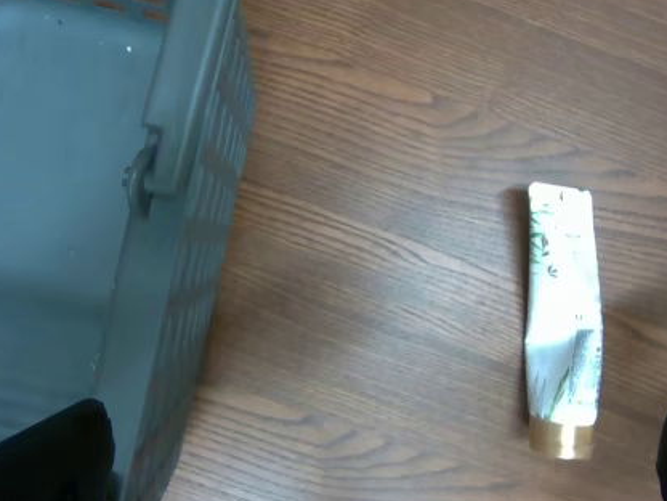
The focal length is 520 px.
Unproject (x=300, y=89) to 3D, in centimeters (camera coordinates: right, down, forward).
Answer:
(-2.7, -13.4, 43.5)

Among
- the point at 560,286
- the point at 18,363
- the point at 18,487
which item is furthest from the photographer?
the point at 18,363

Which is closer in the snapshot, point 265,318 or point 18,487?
point 18,487

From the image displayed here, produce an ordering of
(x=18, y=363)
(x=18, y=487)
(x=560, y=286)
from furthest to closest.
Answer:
(x=18, y=363) > (x=560, y=286) > (x=18, y=487)

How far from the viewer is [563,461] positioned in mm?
424

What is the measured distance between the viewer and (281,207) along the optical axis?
1.420ft

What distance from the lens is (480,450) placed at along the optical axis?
0.426 m

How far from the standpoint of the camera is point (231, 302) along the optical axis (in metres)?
0.432

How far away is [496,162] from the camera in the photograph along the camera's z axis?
16.94 inches

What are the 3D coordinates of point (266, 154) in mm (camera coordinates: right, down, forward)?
(-54, -78, 434)

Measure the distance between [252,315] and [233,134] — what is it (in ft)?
0.530

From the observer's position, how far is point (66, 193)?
0.422m

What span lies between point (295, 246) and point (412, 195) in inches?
4.16

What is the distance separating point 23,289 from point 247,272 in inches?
6.73

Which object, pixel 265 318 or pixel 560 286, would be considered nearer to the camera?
pixel 560 286

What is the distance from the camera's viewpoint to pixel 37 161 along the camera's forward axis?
1.388 feet

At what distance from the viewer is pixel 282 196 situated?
43.3 cm

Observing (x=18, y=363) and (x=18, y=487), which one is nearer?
(x=18, y=487)

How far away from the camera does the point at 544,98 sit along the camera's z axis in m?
0.431

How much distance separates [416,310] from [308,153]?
157mm

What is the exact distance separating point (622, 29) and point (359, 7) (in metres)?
0.230

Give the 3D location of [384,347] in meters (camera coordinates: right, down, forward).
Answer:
(0.042, 0.080, 0.429)

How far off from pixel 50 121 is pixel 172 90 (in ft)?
1.079
